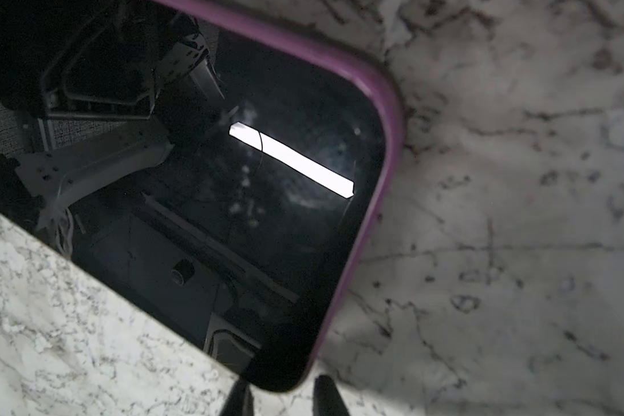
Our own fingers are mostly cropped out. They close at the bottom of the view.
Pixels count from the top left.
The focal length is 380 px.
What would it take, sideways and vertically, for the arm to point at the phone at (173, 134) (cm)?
2.3 cm to the left / 5.8 cm up.
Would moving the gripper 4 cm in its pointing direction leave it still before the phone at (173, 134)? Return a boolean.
False
